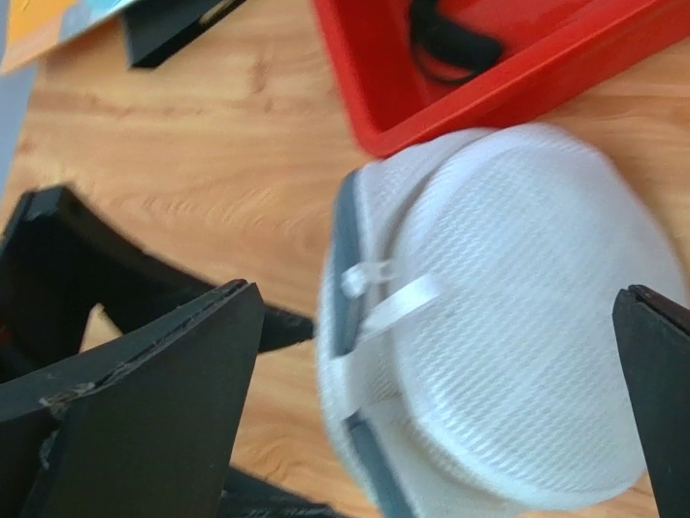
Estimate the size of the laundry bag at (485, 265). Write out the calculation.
Real span ≈ 16.5 cm
Edge pixels: (456, 131), (540, 511)
Span in the image = √((540 − 456)² + (511 − 131)²) = 389 px
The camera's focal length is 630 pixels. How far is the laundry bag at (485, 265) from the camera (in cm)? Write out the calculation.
Distance = focal length × real span / span in the image = 630 × 16.5 / 389 = 26.7 cm
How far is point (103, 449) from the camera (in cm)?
8.3
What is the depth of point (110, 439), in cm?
8.5
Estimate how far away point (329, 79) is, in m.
0.45
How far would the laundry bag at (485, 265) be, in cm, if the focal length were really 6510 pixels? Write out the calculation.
Distance = focal length × real span / span in the image = 6510 × 16.5 / 389 = 276.1 cm
